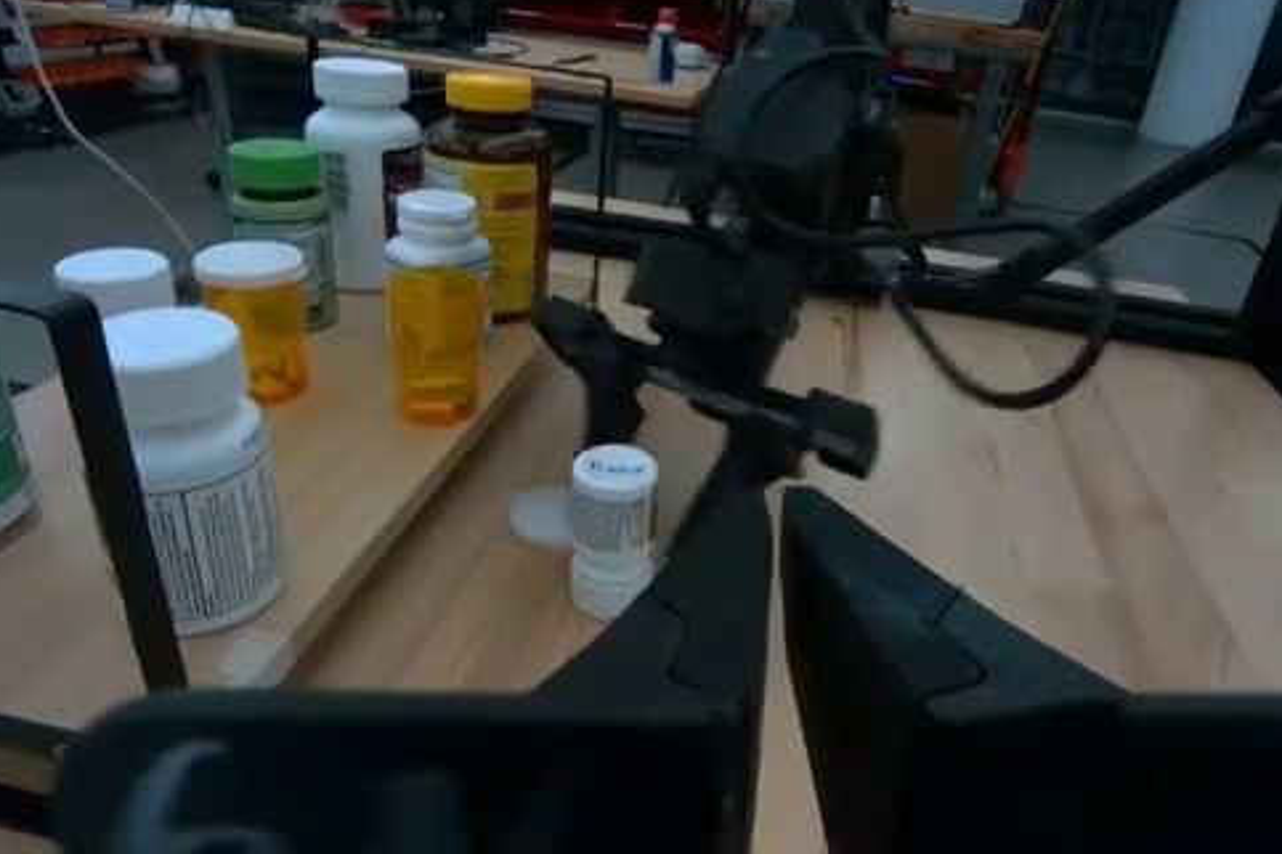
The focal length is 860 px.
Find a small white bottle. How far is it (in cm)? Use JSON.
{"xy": [173, 346], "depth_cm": 24.4}
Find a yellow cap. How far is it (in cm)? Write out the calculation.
Position in the image: (484, 94)
Opposite edges: (447, 92), (532, 92)
Apparent span = 532 - 447 = 85 px
True span ≈ 4.5 cm
Distance from the camera = focal length · true span / apparent span = 860 · 4.5 / 85 = 45.5 cm
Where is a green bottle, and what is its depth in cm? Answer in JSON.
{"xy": [280, 205], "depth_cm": 43.6}
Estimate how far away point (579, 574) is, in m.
0.361
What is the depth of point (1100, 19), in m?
4.581
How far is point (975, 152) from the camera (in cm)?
249.0
